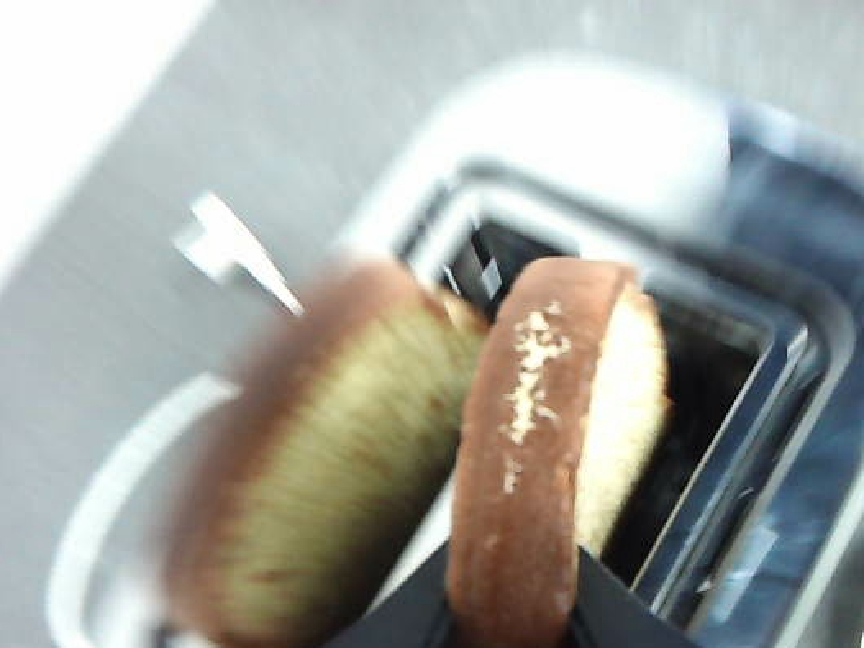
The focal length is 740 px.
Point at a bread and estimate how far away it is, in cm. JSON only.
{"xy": [323, 468], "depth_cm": 18.0}
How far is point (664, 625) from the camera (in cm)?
9.2
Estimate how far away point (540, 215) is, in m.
0.215
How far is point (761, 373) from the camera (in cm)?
18.7
